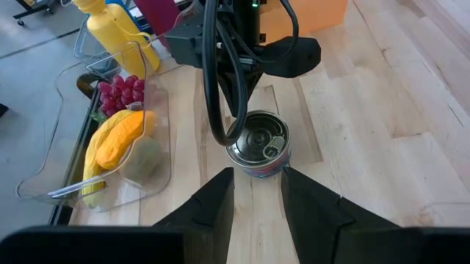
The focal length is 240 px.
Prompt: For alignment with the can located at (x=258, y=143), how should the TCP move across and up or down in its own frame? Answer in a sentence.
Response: To center the can located at (x=258, y=143) on the tool axis, the gripper moves 0.6 in to the right and 2.2 in down.

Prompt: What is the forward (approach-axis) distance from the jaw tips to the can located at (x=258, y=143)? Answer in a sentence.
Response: The along-axis distance from the fingertips to the can located at (x=258, y=143) works out to 7.0 in.

